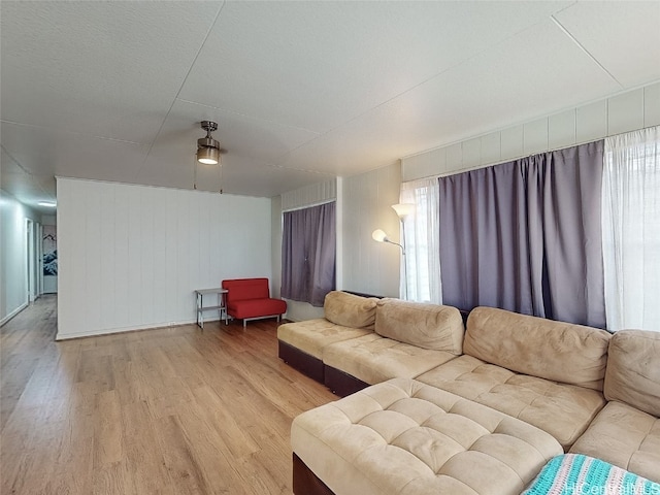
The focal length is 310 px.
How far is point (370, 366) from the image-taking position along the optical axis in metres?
2.44

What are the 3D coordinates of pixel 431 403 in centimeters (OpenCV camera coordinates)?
(57, 88, 177)

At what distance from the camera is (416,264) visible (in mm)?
3410

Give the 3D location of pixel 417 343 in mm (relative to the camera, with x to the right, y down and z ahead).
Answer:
(773, 855, 2785)

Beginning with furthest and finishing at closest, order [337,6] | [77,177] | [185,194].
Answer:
[185,194], [77,177], [337,6]

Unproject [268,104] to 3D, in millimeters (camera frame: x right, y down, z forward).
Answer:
(-441, -1027, 2260)

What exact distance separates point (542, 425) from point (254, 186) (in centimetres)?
472

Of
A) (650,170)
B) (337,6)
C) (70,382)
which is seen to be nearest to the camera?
(337,6)

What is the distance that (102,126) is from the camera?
2635 mm

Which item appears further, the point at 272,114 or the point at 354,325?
the point at 354,325

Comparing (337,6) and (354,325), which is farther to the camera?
(354,325)

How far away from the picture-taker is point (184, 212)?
5508 mm

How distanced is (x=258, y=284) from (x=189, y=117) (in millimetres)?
3892

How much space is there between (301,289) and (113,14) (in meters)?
4.36

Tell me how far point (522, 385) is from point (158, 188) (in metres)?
5.57

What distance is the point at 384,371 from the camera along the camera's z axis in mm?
2328

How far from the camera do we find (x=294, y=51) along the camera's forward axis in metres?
1.64

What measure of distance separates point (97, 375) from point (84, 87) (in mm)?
2820

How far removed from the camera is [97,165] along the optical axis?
12.7ft

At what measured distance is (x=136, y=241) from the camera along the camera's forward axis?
510 cm

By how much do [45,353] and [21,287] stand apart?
14.0 ft

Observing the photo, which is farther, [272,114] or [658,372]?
[272,114]

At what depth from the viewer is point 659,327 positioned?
1.95 metres
